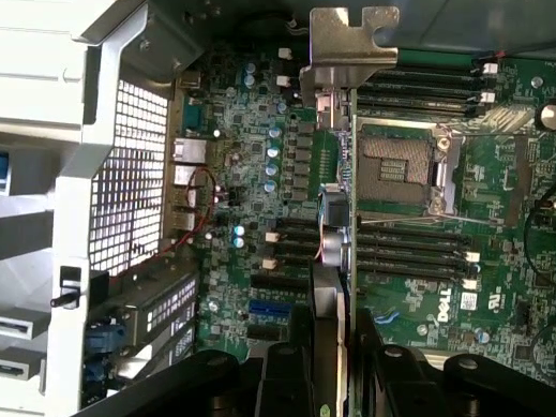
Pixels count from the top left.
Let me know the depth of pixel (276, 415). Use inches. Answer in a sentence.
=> Pixel (276, 415) has a depth from the camera of 3.1 inches.
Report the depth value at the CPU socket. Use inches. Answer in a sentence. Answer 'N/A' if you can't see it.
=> In this image, the depth of the CPU socket is roughly 12.2 inches.
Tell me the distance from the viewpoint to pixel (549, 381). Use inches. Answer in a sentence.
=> Pixel (549, 381) sits 12.2 inches from the camera.
